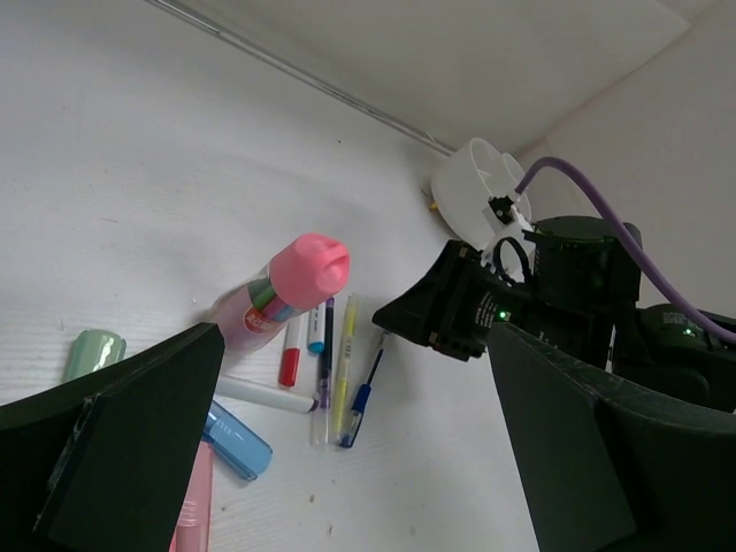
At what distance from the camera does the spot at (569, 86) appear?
0.789 metres
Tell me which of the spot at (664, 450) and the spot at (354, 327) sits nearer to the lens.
the spot at (664, 450)
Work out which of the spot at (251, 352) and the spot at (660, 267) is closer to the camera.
the spot at (251, 352)
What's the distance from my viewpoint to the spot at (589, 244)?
0.300 metres
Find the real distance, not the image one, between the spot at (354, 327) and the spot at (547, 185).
0.628 metres
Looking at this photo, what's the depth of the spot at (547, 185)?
0.894 metres
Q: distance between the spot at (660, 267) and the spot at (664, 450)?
0.803 metres
